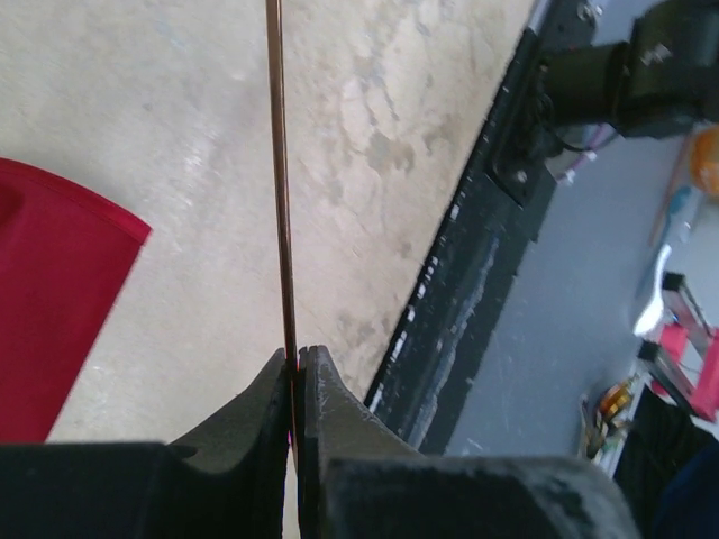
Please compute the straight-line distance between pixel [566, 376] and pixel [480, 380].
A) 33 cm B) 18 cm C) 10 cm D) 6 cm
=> B
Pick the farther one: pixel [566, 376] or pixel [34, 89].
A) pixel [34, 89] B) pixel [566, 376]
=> B
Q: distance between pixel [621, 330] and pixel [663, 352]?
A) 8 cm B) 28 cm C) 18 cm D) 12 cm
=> D
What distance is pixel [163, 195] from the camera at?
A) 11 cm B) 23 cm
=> B
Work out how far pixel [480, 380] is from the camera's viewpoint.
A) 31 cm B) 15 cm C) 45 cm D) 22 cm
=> C
